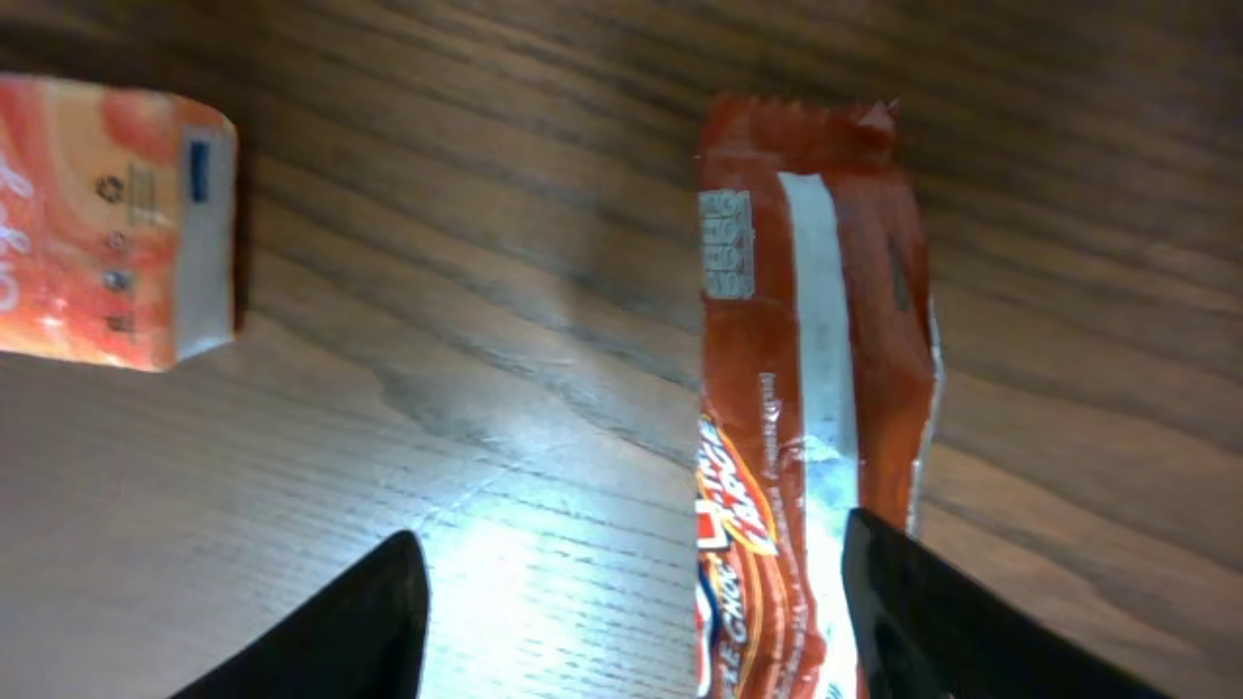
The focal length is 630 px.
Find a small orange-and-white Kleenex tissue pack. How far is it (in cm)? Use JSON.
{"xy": [119, 156], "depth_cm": 11.7}
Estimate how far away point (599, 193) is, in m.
0.138
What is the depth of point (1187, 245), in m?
0.133
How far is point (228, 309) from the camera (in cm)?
14.3
